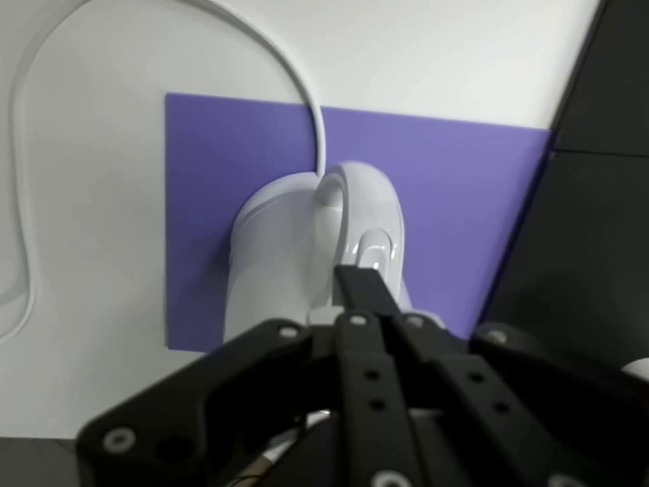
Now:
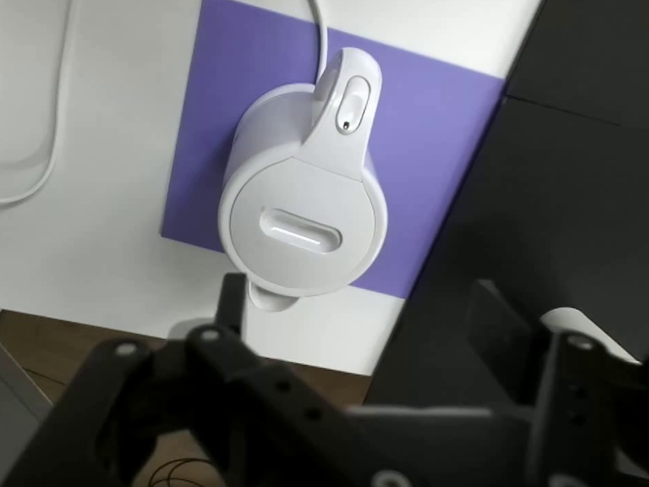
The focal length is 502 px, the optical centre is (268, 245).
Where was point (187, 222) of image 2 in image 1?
[192, 328]
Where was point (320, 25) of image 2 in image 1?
[311, 105]
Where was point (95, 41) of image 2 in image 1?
[50, 164]
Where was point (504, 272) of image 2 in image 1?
[570, 332]
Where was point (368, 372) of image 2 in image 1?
hidden
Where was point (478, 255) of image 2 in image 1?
[537, 320]
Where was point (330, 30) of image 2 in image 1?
[324, 109]
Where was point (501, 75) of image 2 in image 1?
[544, 126]
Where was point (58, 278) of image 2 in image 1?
[67, 401]
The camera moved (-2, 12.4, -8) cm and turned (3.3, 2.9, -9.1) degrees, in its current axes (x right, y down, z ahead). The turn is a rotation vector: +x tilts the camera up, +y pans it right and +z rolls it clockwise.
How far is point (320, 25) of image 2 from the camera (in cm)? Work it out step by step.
In image 1: (311, 105)
Lens distortion: small
Without the rotation = (311, 105) rotated by (-3.3, -2.9, 9.1) degrees = (304, 142)
Parallax in y = 142 - 25 = 117 px
Pixels from centre = 142 - 245 = -103 px
Depth = (focal length × move down - pixels from centre × move ahead) / parallax = (502 × 12.4 - (-103) × (-8)) / 117 = (6224.8 - 824) / 117 = 5400.8 / 117 = 46.2 cm
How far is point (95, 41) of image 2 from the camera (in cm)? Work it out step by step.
In image 1: (50, 164)
Lens distortion: small
Without the rotation = (50, 164) rotated by (-3.3, -2.9, 9.1) degrees = (35, 156)
Parallax in y = 156 - 41 = 115 px
Pixels from centre = 156 - 245 = -89 px
Depth = (focal length × move down - pixels from centre × move ahead) / parallax = (502 × 12.4 - (-89) × (-8)) / 115 = (6224.8 - 712) / 115 = 5512.8 / 115 = 47.9 cm
